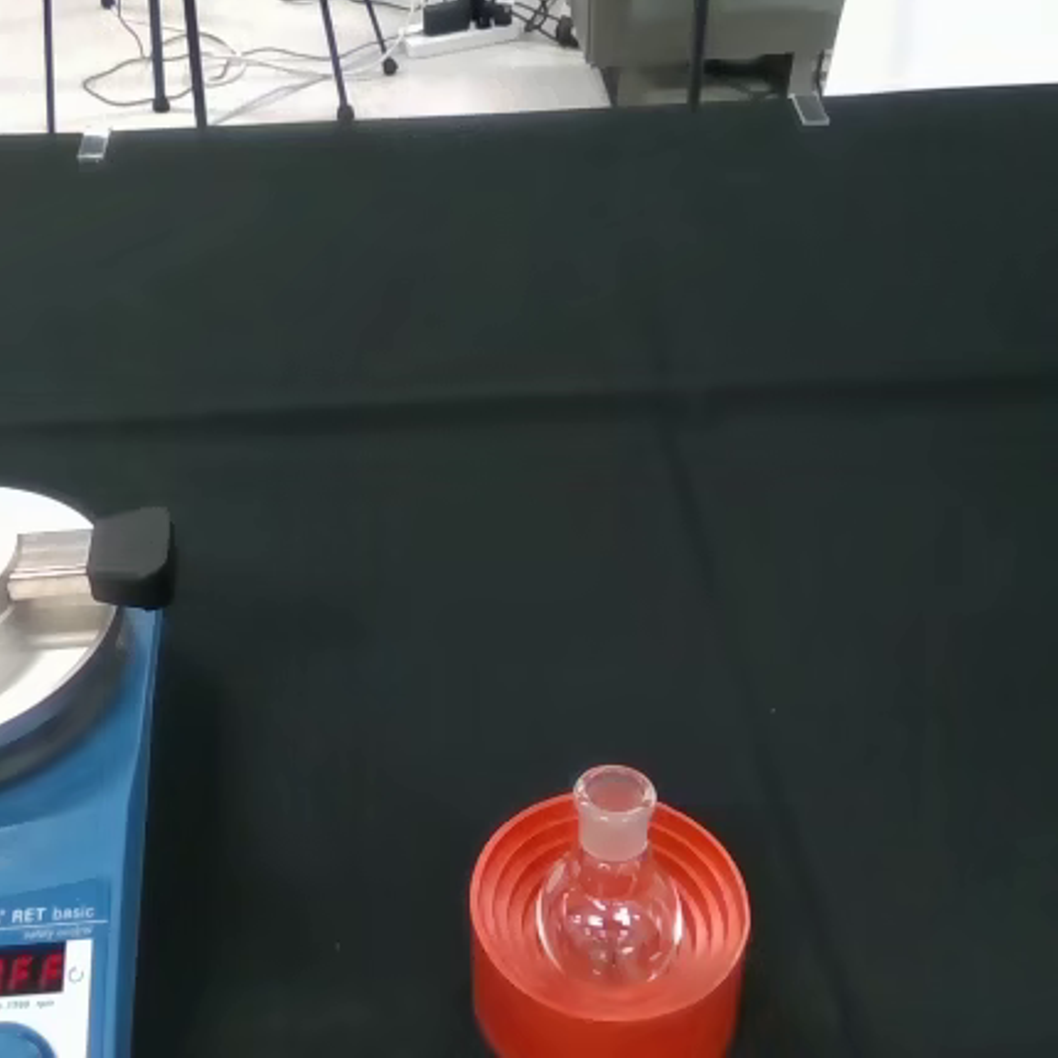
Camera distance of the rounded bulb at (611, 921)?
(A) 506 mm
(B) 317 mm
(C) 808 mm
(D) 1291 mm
(A) 506 mm
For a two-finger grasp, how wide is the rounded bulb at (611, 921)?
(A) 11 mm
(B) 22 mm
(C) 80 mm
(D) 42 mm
(D) 42 mm
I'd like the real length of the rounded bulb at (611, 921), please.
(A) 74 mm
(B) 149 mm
(A) 74 mm
